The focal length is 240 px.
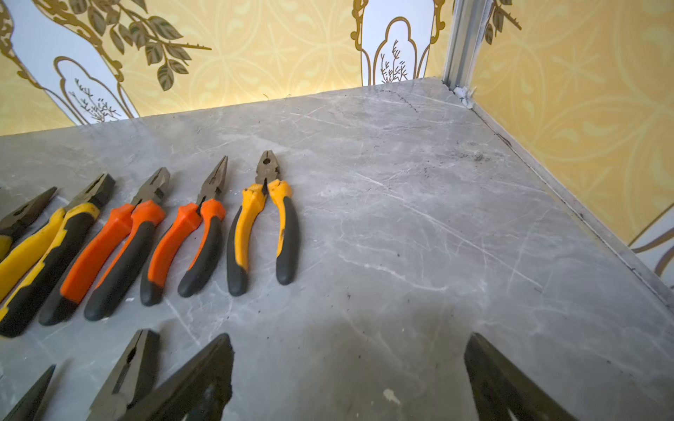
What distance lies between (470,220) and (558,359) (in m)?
0.108

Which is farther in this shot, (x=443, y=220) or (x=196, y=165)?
(x=196, y=165)

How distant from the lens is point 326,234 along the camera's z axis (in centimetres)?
21.8

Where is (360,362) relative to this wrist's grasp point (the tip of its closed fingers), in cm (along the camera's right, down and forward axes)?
(1.0, 3.9, 5.5)

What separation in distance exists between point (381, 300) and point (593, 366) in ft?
0.416

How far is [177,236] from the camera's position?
0.218m

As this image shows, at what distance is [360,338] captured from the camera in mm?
160

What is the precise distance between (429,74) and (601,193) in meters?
0.310

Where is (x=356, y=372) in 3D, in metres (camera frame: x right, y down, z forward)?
(0.007, 0.093, 0.147)

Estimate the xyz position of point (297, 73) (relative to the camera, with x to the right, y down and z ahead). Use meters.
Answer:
(-0.084, -0.234, 0.430)

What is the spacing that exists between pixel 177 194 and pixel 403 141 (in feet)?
0.925

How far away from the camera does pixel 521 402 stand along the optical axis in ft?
0.211

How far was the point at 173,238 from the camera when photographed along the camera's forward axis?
0.702 ft

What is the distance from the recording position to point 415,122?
1.124 feet

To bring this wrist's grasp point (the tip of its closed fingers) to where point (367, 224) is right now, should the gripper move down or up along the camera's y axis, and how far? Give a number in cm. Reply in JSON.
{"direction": "up", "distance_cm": 4.0}

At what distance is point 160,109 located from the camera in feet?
1.532

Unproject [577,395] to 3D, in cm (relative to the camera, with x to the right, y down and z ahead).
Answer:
(12.9, 9.5, 13.1)

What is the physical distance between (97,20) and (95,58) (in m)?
0.058

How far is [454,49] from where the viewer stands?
1.331 ft

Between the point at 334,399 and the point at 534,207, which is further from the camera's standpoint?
the point at 534,207

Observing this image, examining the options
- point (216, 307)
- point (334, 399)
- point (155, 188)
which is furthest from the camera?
point (155, 188)

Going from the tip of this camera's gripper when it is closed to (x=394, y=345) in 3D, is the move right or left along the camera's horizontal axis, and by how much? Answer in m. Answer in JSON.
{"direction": "right", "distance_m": 0.032}

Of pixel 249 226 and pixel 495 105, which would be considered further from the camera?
pixel 495 105

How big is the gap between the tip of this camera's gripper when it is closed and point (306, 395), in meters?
0.073

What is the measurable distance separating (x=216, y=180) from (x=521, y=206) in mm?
314

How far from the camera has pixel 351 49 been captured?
16.01 inches

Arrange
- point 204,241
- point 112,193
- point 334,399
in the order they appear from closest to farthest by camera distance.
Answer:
point 334,399 < point 204,241 < point 112,193
